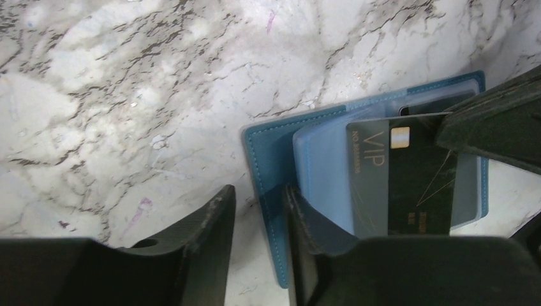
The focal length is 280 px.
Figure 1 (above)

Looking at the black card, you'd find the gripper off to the left in this shot.
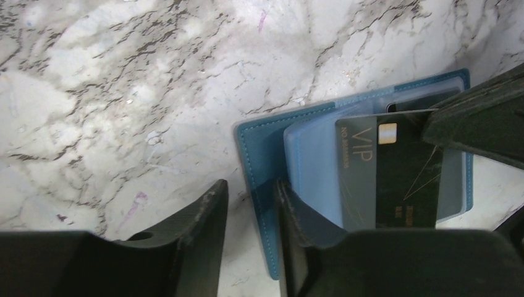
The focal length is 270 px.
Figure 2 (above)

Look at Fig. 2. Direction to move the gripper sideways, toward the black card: right.
